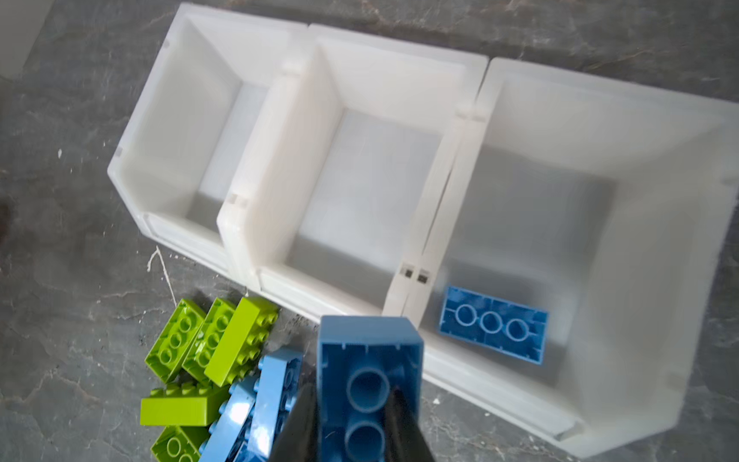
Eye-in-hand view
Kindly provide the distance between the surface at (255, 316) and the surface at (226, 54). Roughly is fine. 22 centimeters.
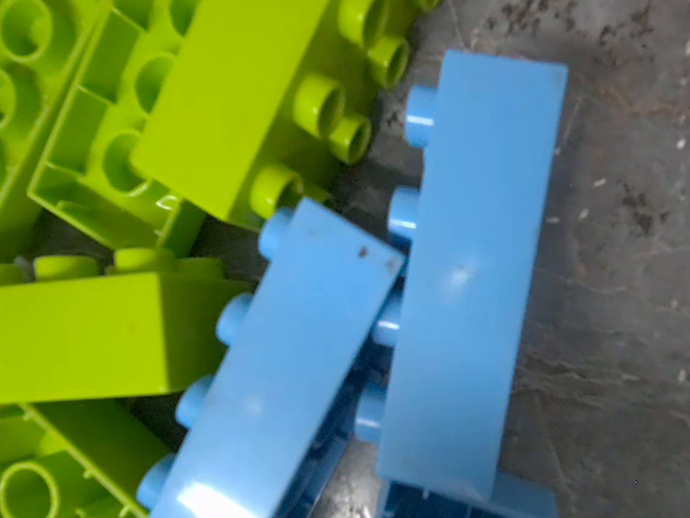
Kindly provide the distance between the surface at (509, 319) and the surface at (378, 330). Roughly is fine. 2 centimeters.
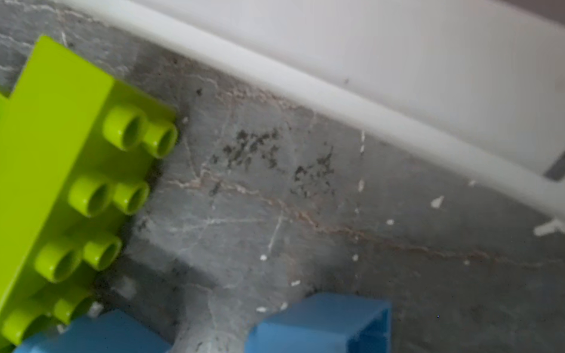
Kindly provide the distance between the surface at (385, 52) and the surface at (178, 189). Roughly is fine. 7 centimeters.
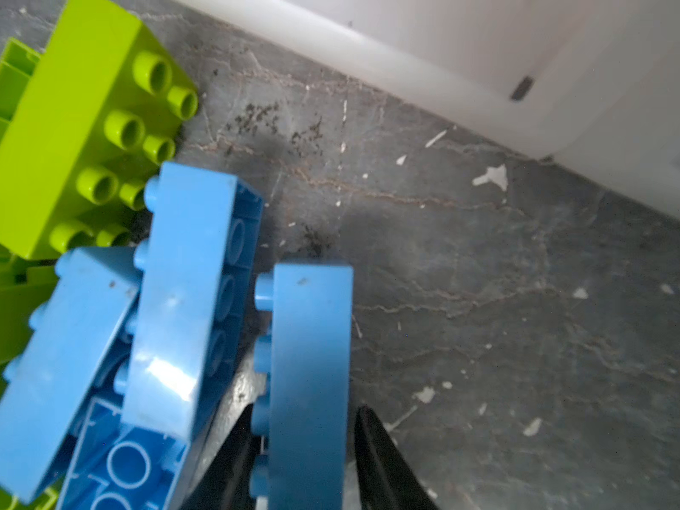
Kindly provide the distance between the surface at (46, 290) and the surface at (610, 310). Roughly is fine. 18 centimeters.
